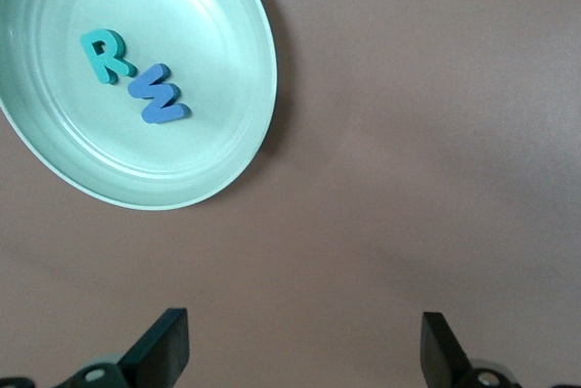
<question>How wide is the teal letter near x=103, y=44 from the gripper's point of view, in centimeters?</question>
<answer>2.5 cm</answer>
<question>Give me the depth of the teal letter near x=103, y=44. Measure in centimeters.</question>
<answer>27.1 cm</answer>
